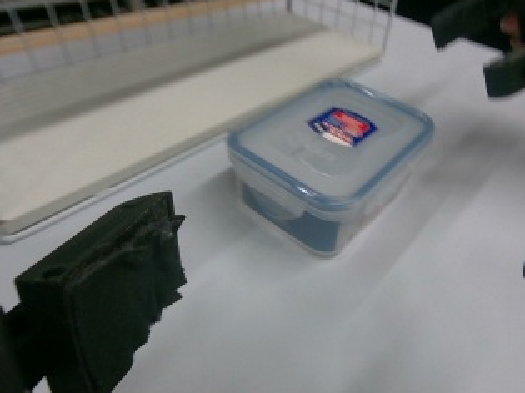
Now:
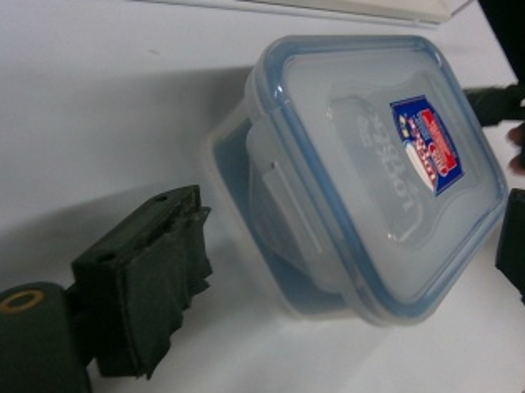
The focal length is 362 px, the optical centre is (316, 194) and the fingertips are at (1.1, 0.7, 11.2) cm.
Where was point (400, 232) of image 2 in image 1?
[331, 171]
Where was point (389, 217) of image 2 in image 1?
[321, 167]
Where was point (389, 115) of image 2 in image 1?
[306, 127]
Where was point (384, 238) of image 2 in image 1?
[321, 177]
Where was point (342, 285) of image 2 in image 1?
[302, 206]
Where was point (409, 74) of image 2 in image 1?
[320, 102]
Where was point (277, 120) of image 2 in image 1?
[243, 158]
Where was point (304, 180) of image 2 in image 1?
[265, 173]
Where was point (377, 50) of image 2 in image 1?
[292, 100]
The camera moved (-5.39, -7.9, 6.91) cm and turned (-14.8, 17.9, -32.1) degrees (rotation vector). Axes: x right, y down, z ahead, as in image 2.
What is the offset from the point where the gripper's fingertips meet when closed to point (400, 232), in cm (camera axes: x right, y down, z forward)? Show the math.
Same point in image 1: (331, 171)
Lens distortion: small
Without the rotation = (331, 171) rotated by (14.8, -17.9, 32.1) degrees = (257, 55)
Parallax in y = 55 − 232 = -177 px
Pixels from centre = 55 − 194 = -139 px
Depth = (focal length × move down − pixels from centre × move ahead) ÷ parallax = (362 × (-7.9) − (-139) × 6.91) ÷ (-177) = (-2859.8 − (-960.49)) ÷ (-177) = -1899.31 ÷ (-177) = 10.7 cm
Right of the camera = (x − centre x) × depth ÷ focal length = (400 − 316) × 10.7 ÷ 362 = 2.5 cm
Down from the camera = (y − centre y) × depth ÷ focal length = (232 − 194) × 10.7 ÷ 362 = 1.1 cm
From the fingertips = (right, down, depth) − fingertips = (2.5, 1.1, 10.7) − (1.1, 0.7, 11.2) = (1.4, 0.4, -0.5) cm
Between the fingers? yes
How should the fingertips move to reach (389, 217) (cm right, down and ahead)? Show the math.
Same point in image 1: (321, 167)
Lens distortion: small
Without the rotation = (321, 167) rotated by (14.8, -17.9, 32.1) degrees = (250, 45)
Parallax in y = 45 − 217 = -172 px
Pixels from centre = 45 − 194 = -149 px
Depth = (focal length × move down − pixels from centre × move ahead) ÷ parallax = (362 × (-7.9) − (-149) × 6.91) ÷ (-172) = (-2859.8 − (-1029.59)) ÷ (-172) = -1830.21 ÷ (-172) = 10.6 cm
Right of the camera = (x − centre x) × depth ÷ focal length = (389 − 316) × 10.6 ÷ 362 = 2.1 cm
Down from the camera = (y − centre y) × depth ÷ focal length = (217 − 194) × 10.6 ÷ 362 = 0.7 cm
From the fingertips = (right, down, depth) − fingertips = (2.1, 0.7, 10.6) − (1.1, 0.7, 11.2) = (1.0, 0.0, -0.6) cm
Between the fingers? yes
